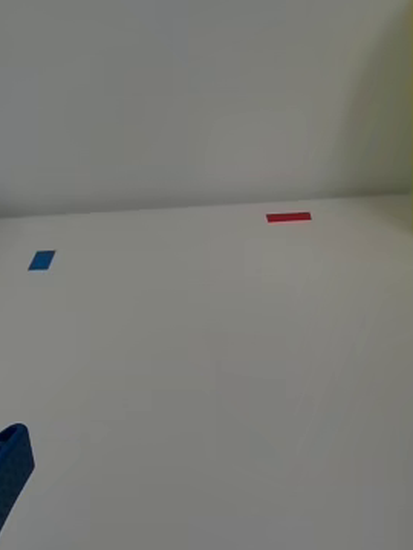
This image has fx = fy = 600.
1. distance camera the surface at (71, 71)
601 millimetres.
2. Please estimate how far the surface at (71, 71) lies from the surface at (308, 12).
238 millimetres.
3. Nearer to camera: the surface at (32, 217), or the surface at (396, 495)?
The surface at (396, 495).
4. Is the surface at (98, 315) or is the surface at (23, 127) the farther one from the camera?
The surface at (23, 127).
